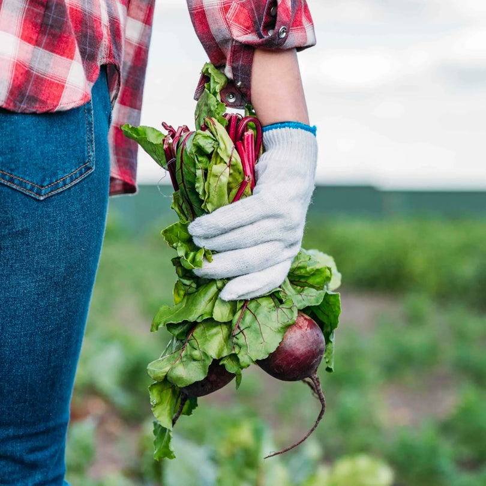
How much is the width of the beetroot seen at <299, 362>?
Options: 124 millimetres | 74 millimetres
74 millimetres
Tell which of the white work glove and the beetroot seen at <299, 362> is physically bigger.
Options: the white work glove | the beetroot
the white work glove
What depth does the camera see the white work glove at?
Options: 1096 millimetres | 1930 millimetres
1096 millimetres
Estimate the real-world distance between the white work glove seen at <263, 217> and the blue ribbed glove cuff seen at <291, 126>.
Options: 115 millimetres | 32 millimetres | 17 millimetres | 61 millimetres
115 millimetres
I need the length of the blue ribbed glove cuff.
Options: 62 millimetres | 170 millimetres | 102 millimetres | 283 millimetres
62 millimetres
